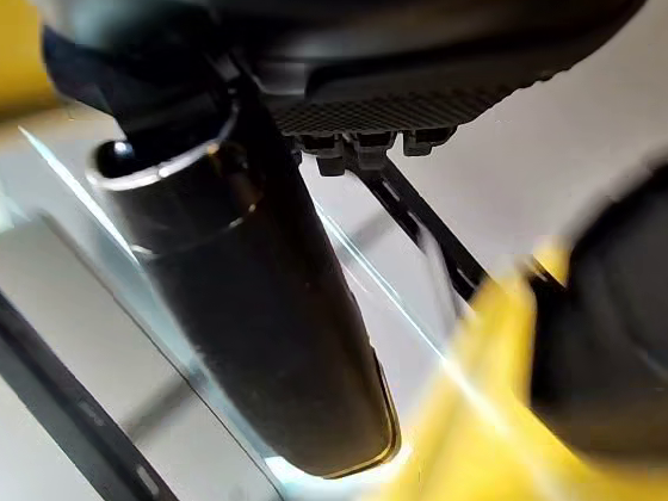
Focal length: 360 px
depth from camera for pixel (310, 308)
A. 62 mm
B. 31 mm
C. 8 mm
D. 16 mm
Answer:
A. 62 mm
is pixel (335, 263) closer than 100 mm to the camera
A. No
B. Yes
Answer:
B. Yes
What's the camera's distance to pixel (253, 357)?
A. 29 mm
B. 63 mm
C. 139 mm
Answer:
B. 63 mm
